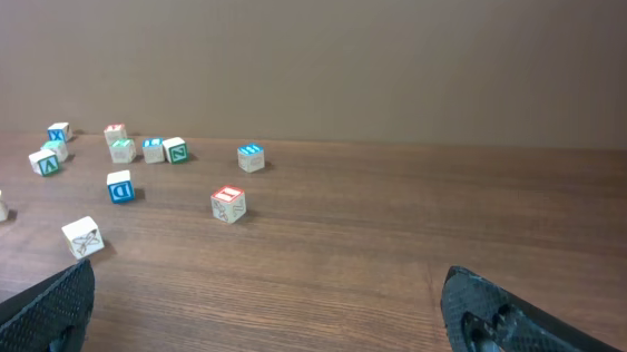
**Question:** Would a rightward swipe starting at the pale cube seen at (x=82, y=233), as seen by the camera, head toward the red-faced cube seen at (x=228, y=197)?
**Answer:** yes

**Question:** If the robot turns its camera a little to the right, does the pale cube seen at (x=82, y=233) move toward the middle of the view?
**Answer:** no

